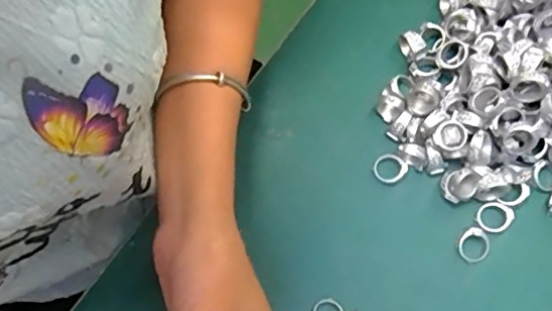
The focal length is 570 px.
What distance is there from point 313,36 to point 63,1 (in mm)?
243

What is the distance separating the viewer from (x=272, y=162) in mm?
407

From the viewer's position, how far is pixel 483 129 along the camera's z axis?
0.38m

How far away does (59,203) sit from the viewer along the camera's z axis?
0.849 feet

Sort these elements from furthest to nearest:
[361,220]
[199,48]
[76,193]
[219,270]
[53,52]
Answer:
[361,220]
[199,48]
[219,270]
[76,193]
[53,52]

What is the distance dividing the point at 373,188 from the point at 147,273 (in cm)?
16.6

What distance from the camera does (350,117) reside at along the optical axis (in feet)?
1.36

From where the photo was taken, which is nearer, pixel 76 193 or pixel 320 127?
pixel 76 193

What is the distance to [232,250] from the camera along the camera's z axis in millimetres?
301

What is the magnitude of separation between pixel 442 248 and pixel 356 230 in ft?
0.19

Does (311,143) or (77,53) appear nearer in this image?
(77,53)

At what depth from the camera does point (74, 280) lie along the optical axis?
1.501ft

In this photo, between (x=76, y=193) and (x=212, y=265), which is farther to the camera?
(x=212, y=265)

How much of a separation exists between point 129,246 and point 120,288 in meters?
0.03

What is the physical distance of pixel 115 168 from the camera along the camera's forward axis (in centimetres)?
27.1

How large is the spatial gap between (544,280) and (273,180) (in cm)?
19.3

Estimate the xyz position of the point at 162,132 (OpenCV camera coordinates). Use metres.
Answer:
(-0.065, -0.013, 0.327)

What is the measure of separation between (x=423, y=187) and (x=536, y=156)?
0.08 meters

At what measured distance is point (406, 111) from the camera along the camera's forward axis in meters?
0.39

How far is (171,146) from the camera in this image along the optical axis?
322 millimetres

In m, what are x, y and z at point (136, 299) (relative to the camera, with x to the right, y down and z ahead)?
(-0.093, 0.096, 0.379)

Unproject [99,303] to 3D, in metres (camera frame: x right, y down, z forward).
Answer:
(-0.118, 0.098, 0.377)

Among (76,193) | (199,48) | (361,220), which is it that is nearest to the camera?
(76,193)
